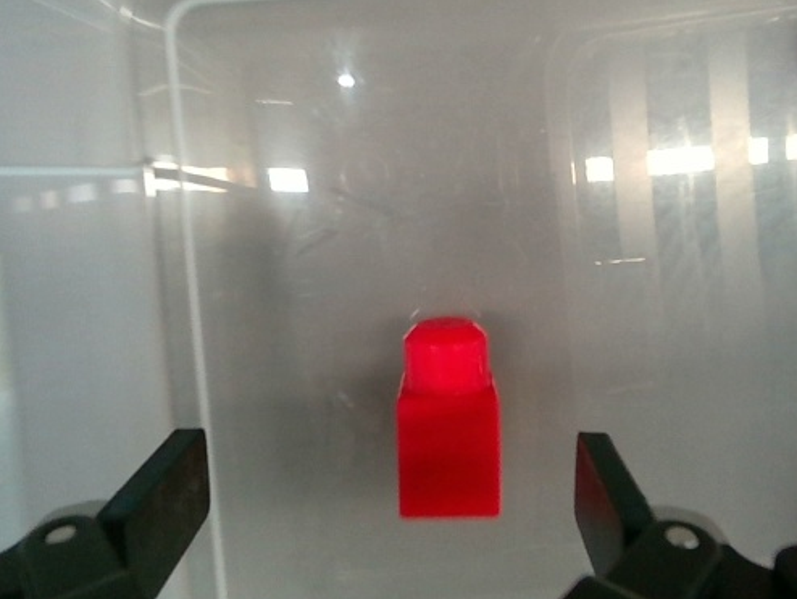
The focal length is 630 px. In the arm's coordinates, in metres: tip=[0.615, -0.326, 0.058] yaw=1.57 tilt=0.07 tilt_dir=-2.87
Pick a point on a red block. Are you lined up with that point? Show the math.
Red block: pixel (449, 425)
Spot straight below the gripper: (397, 444)
Offset right in the picture ≈ 0.015 m
Offset up in the picture ≈ 0.005 m
Picture right, in the arm's axes = (cos(yaw), sin(yaw)) = (cos(1.57), sin(1.57)) = (0.001, 1.000)
Picture up, in the arm's axes = (-sin(yaw), cos(yaw)) = (-1.000, 0.001)
Move = offset right × picture right + offset up × picture up = 0.015 × (0.001, 1.000) + 0.005 × (-1.000, 0.001) = (-0.005, 0.015) m
New position = tip + move = (0.615, -0.326) + (-0.005, 0.015) = (0.610, -0.311) m
Length of the move = √((-0.005)² + 0.015²) = 0.016 m
Lined up (within 0.02 m)? 0.016 < 0.02, so yes
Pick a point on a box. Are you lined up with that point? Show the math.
Box: pixel (315, 259)
Spot straight below the gripper: (397, 444)
Offset right in the picture ≈ -0.031 m
Offset up in the picture ≈ 0.052 m
Picture right, in the arm's axes = (cos(yaw), sin(yaw)) = (cos(1.57), sin(1.57)) = (0.001, 1.000)
Picture up, in the arm's axes = (-sin(yaw), cos(yaw)) = (-1.000, 0.001)
Move = offset right × picture right + offset up × picture up = -0.031 × (0.001, 1.000) + 0.052 × (-1.000, 0.001) = (-0.052, -0.031) m
New position = tip + move = (0.615, -0.326) + (-0.052, -0.031) = (0.563, -0.357) m
Length of the move = √((-0.052)² + (-0.031)²) = 0.061 m
Lined up (within 0.02 m)? 0.061 ≥ 0.02, so no
